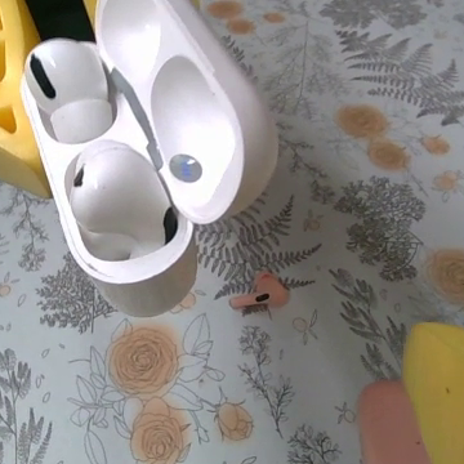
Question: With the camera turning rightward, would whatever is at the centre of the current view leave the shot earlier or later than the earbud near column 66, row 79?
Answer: Later.

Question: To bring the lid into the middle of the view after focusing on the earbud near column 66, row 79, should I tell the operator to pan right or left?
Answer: Right.

